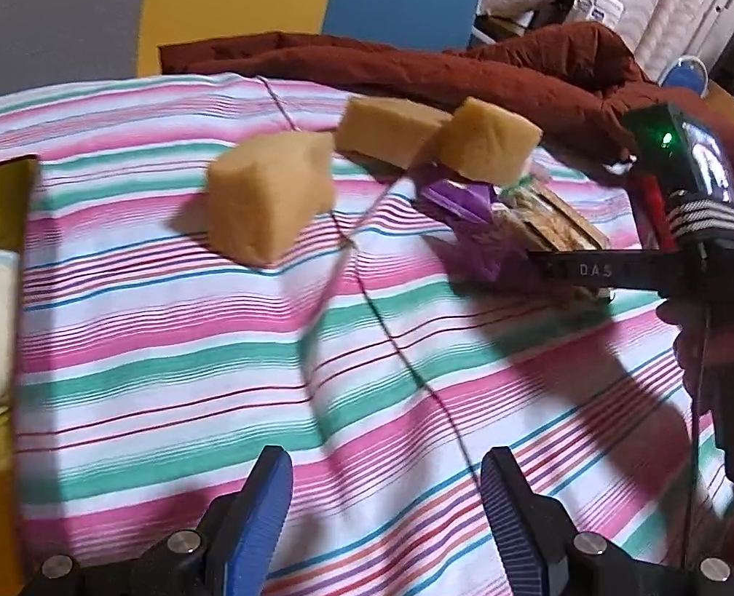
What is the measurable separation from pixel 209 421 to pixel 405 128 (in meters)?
0.230

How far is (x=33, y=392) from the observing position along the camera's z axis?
15.5 centimetres

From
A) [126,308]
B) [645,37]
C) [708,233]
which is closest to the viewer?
[708,233]

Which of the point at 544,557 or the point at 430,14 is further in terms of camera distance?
the point at 430,14

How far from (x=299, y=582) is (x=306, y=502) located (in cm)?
3.3

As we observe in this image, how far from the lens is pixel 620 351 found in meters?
0.280

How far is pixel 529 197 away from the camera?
334 millimetres

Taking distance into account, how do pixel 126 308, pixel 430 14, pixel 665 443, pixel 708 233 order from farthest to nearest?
pixel 430 14
pixel 665 443
pixel 126 308
pixel 708 233

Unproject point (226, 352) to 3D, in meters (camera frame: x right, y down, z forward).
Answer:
(-0.065, 0.024, 0.198)

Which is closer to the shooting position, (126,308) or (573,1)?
(126,308)

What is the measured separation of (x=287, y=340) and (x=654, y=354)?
0.269m

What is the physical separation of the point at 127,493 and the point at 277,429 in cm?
6.9

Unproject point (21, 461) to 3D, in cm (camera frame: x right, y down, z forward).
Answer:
(-14.4, 6.3, 13.5)

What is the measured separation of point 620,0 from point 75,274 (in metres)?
1.580

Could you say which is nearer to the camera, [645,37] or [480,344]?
[480,344]

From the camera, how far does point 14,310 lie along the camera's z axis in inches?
5.54

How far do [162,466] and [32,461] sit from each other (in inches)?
2.36

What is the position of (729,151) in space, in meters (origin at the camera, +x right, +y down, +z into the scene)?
(0.420, -0.185, 0.377)

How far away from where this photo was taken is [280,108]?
367 millimetres

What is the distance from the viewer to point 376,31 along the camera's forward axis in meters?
0.875

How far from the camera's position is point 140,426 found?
163 mm

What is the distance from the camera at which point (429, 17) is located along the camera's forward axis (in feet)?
2.909

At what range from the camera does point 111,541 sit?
0.421 ft
